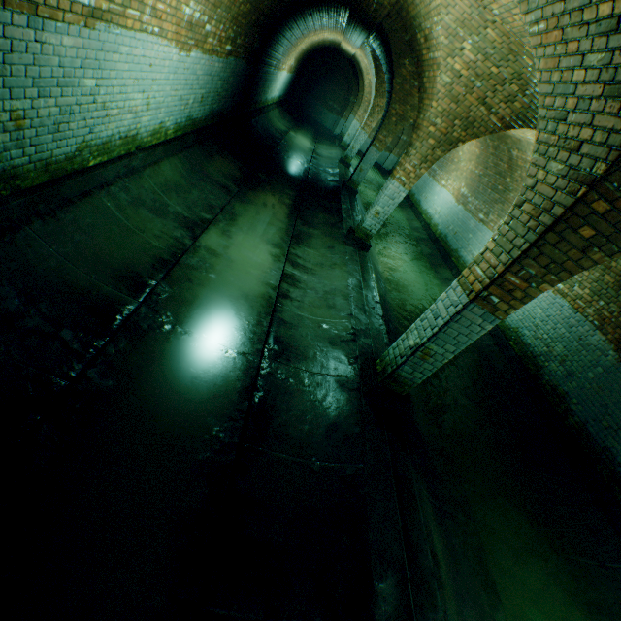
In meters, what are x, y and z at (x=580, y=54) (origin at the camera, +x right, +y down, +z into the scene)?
(2.09, -1.98, 2.40)

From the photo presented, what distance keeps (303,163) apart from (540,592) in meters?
14.8

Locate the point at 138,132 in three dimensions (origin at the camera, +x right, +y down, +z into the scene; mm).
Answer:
(-2750, -2843, 4957)

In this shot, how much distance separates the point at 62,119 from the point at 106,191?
116 cm

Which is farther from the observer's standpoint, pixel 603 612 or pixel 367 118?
pixel 367 118

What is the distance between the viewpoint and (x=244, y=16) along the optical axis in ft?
21.5

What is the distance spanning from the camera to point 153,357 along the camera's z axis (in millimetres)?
3502

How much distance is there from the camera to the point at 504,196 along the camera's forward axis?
36.3 feet

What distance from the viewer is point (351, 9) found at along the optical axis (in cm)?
830

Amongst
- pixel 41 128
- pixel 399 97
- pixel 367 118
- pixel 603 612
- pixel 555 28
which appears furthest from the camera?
pixel 367 118

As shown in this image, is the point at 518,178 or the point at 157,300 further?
the point at 518,178

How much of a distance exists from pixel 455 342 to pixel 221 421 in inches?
110

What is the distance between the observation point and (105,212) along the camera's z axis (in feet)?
14.0

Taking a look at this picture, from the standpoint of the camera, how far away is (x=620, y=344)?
6.20m

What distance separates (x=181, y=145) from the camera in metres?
6.74

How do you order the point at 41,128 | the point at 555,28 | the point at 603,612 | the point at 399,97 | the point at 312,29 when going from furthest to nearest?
the point at 312,29 → the point at 399,97 → the point at 603,612 → the point at 41,128 → the point at 555,28

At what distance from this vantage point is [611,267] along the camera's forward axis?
6824mm

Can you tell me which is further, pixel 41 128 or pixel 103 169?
pixel 103 169

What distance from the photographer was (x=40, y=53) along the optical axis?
8.89ft

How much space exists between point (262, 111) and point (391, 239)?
8752 mm

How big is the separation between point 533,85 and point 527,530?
695 cm

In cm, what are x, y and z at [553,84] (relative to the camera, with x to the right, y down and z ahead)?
(215, -199, 274)

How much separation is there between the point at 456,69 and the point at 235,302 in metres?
5.52
